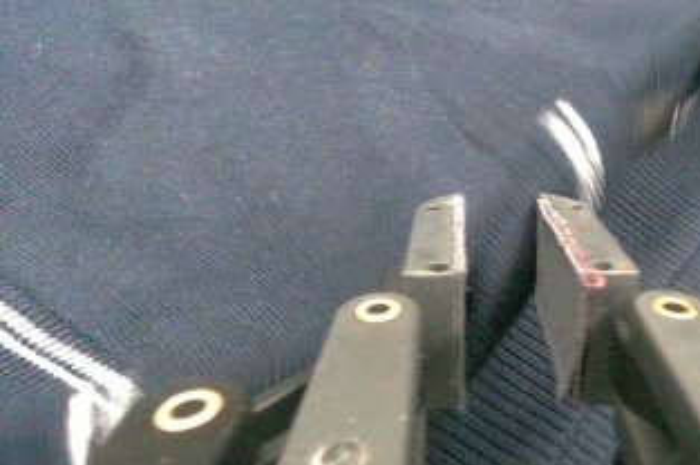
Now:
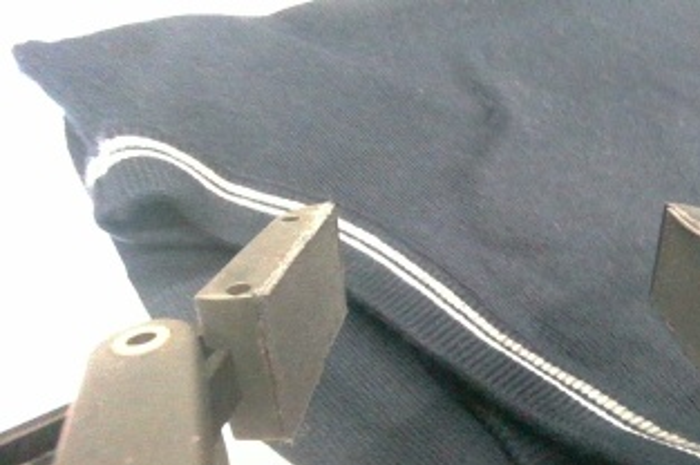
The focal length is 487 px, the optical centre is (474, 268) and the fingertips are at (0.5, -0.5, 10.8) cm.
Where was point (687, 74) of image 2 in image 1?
[395, 8]
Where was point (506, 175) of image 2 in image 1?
[135, 142]
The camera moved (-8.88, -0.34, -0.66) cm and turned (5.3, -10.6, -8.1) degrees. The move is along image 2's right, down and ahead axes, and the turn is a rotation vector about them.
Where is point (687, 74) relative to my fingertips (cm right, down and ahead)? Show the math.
Same point in image 1: (395, 8)
Lens distortion: small
Corrected for the turn = (395, 8) rotated by (-5.3, 10.6, 8.1) degrees = (519, 63)
Shift in x = 519 - 687 = -168 px
Pixels from centre = 519 - 474 = 45 px
Depth = (focal length * move right - pixels from centre * move ahead) / shift = (487 * (-8.88) - 45 * (-0.66)) / (-168) = (-4324.56 - (-29.7)) / (-168) = -4294.86 / (-168) = 25.6 cm
Right of the camera ≈ 11.3 cm
Down from the camera ≈ -10.3 cm
From the fingertips = (right, down, depth) - fingertips = (11.3, -10.3, 25.6) - (0.5, -0.5, 10.8) = (10.8, -9.8, 14.8) cm
Would closing now pinch that exact spot? no
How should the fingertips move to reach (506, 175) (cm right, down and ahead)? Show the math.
Same point in image 1: (135, 142)
Lens distortion: small
Corrected for the turn = (135, 142) rotated by (-5.3, 10.6, 8.1) degrees = (275, 164)
Shift in x = 275 - 506 = -231 px
Pixels from centre = 275 - 474 = -199 px
Depth = (focal length * move right - pixels from centre * move ahead) / shift = (487 * (-8.88) - (-199) * (-0.66)) / (-231) = (-4324.56 - 131.34) / (-231) = -4455.9 / (-231) = 19.3 cm
Right of the camera = (x - centre x) * depth / focal length = (506 - 474) * 19.3 / 487 = 1.3 cm
Down from the camera = (y - centre y) * depth / focal length = (175 - 268) * 19.3 / 487 = -3.7 cm
From the fingertips = (right, down, depth) - fingertips = (1.3, -3.7, 19.3) - (0.5, -0.5, 10.8) = (0.8, -3.2, 8.5) cm
Would closing now pinch that exact spot? no
